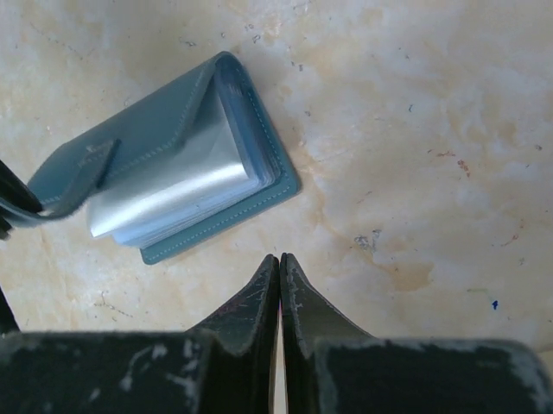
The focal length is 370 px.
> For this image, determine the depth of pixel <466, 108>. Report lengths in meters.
Approx. 0.155 m
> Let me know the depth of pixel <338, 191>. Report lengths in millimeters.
Approx. 181 mm
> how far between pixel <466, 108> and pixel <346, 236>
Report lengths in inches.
Approx. 3.1 in
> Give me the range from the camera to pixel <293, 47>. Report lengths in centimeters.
Approx. 18.0 cm
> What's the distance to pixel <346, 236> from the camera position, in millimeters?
Approx. 182 mm
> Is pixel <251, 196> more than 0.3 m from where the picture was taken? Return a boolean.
False
